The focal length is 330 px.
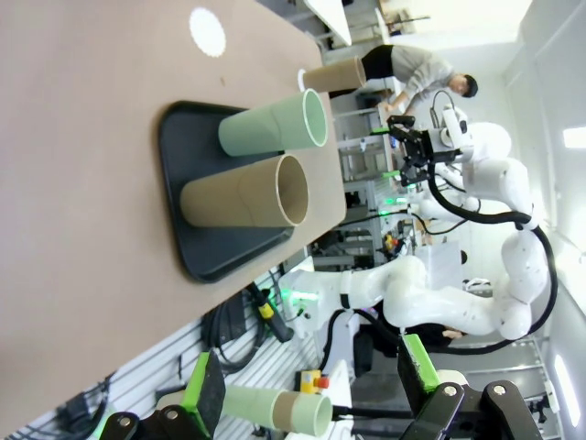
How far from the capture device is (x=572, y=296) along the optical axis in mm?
2494

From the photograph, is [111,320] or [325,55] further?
[325,55]

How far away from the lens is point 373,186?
2235 mm

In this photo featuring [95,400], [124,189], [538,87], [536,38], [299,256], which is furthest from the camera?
[538,87]

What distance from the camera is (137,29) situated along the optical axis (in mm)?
363

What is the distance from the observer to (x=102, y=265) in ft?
1.053

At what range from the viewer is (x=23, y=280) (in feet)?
0.771

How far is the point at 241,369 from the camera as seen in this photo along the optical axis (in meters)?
0.756

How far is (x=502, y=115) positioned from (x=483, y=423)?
517.4cm

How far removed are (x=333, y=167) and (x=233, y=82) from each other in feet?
1.648

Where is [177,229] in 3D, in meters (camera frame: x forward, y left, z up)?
(0.415, 0.151, -0.005)

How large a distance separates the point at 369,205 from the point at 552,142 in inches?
103.10

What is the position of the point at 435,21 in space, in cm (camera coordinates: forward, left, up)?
(342.7, -181.4, 260.5)

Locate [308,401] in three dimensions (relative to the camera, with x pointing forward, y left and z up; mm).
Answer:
(566, -28, -330)

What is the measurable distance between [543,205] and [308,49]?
12.810 feet

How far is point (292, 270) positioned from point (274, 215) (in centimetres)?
67.9

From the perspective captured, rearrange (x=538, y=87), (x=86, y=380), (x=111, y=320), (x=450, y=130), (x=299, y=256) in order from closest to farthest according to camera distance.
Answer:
1. (x=86, y=380)
2. (x=111, y=320)
3. (x=450, y=130)
4. (x=299, y=256)
5. (x=538, y=87)

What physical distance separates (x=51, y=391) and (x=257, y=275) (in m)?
0.402

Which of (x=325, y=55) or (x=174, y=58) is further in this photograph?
(x=325, y=55)

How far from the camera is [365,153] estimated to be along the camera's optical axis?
2.426m

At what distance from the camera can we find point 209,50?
1.653 ft

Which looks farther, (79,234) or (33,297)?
(79,234)

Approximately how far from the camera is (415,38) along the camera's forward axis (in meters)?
3.353
